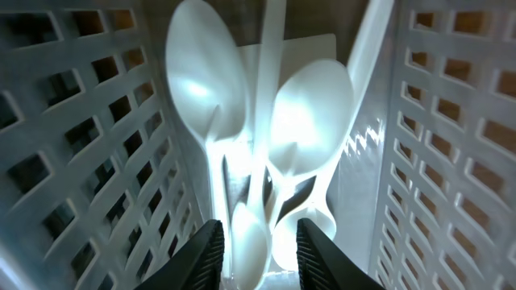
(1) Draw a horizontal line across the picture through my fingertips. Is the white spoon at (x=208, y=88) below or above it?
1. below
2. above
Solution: 2
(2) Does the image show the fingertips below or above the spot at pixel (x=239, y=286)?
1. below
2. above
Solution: 2
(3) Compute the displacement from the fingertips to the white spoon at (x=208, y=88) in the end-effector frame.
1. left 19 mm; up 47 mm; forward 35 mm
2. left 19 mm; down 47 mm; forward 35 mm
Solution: 1
